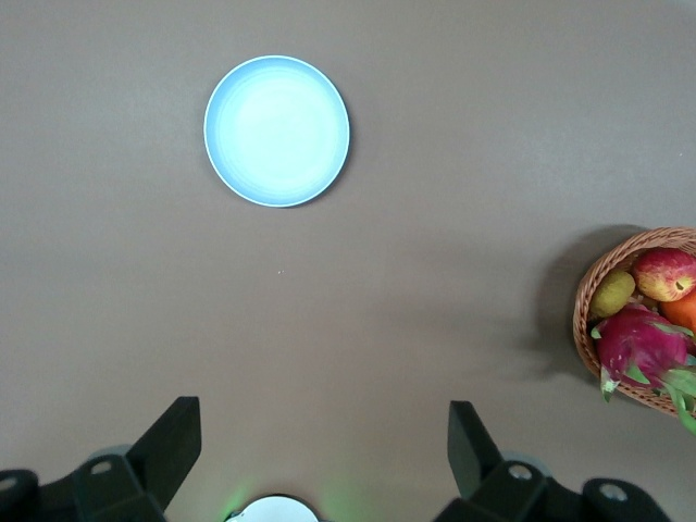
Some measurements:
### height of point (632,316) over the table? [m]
~0.075 metres.

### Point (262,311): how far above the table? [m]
~0.000 metres.

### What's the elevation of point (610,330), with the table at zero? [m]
~0.071 metres.

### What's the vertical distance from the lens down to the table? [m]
~0.615 metres.

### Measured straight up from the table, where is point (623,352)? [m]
~0.104 metres.

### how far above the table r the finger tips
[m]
~0.467 metres.

